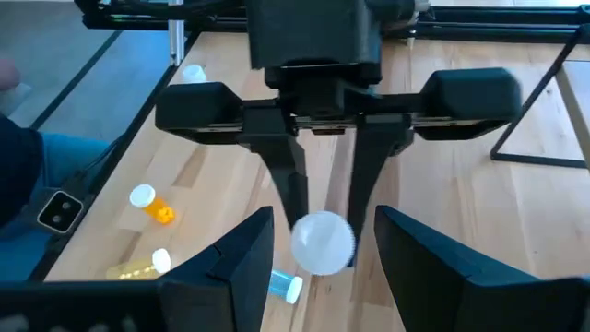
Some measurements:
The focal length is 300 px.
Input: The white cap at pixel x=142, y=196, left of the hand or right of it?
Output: With the gripper as reference, the white cap at pixel x=142, y=196 sits to the left.
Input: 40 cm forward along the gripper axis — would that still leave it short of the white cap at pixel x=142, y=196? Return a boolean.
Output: false
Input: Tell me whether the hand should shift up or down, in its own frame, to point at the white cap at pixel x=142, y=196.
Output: For pointing at the white cap at pixel x=142, y=196, the required vertical shift in the end effector's frame is down.
